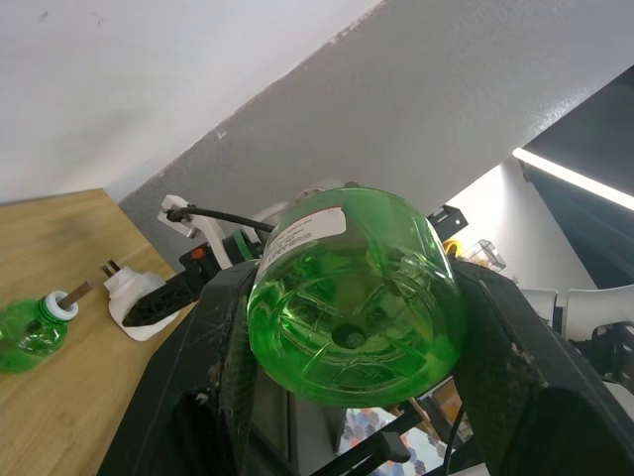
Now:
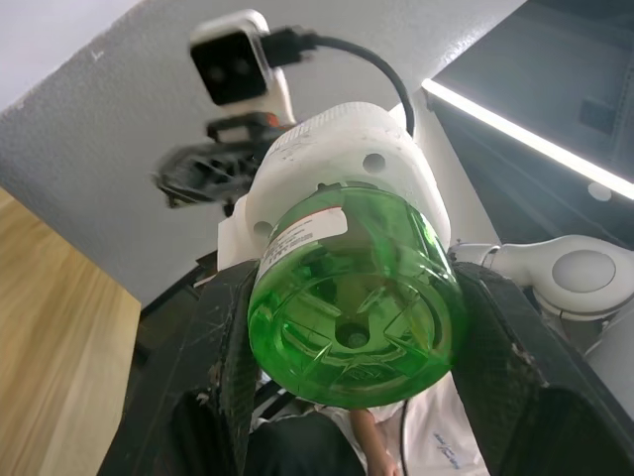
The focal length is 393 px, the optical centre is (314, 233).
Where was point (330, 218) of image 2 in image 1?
moved
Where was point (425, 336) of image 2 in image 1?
moved
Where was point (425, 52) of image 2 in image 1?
[510, 124]
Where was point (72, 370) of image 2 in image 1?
hidden
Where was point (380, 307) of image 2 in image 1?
moved
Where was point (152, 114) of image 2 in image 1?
[258, 181]
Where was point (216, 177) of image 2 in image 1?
hidden
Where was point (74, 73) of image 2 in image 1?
[203, 149]
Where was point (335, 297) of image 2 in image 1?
moved
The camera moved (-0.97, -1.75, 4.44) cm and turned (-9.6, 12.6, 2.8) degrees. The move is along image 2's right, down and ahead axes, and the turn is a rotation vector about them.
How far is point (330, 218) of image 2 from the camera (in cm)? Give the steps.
Same point in image 1: it moved, so can't triangulate
Depth by eye: about 8.0 cm
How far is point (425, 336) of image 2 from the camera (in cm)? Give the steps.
Same point in image 1: it moved, so can't triangulate
Depth by eye: about 7.7 cm
